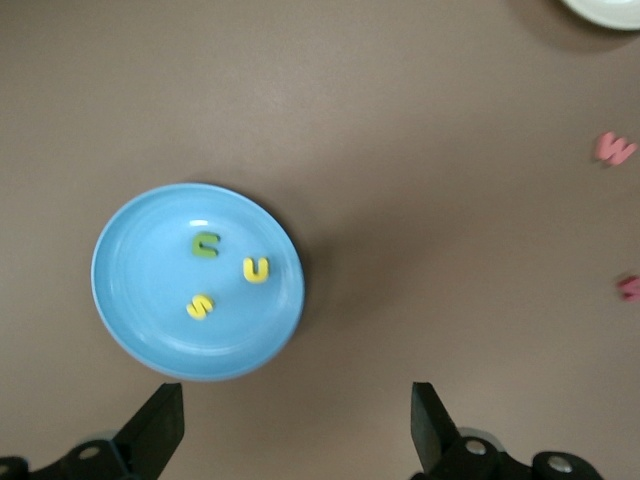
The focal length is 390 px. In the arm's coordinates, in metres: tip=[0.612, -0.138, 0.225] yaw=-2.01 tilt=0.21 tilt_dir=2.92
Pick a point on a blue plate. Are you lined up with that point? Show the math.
Blue plate: at (178, 244)
Where the gripper would land: (301, 241)
Offset right in the image ≈ -0.118 m
Offset up in the image ≈ 0.004 m
Image right, in the arm's axes = (cos(yaw), sin(yaw)) = (cos(-2.01), sin(-2.01)) = (-0.425, -0.905)
Image up, in the arm's axes = (-sin(yaw), cos(yaw)) = (0.905, -0.425)
Move = offset right * image right + offset up * image up = -0.118 * (-0.425, -0.905) + 0.004 * (0.905, -0.425) = (0.054, 0.105) m
New position = tip + move = (0.612, -0.138) + (0.054, 0.105) = (0.666, -0.033) m
Length of the move = sqrt(0.054^2 + 0.105^2) = 0.118 m
Lined up (within 0.02 m)? 0.118 >= 0.02, so no
